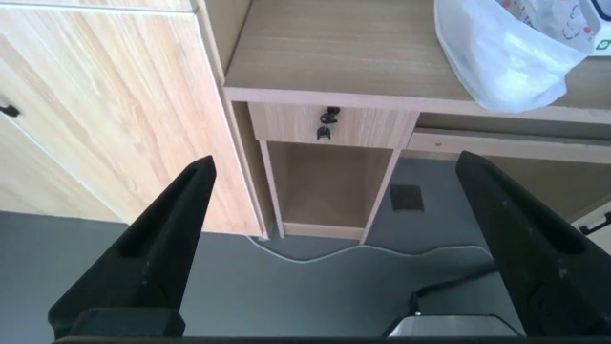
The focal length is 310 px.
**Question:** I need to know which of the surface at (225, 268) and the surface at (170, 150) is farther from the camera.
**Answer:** the surface at (225, 268)

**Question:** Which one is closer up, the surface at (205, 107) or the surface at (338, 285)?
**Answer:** the surface at (205, 107)

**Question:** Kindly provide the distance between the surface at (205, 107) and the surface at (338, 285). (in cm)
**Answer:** 73.2 cm

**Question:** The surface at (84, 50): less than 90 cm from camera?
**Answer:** yep

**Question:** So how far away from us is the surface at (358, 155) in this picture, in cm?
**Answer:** 117.5 cm

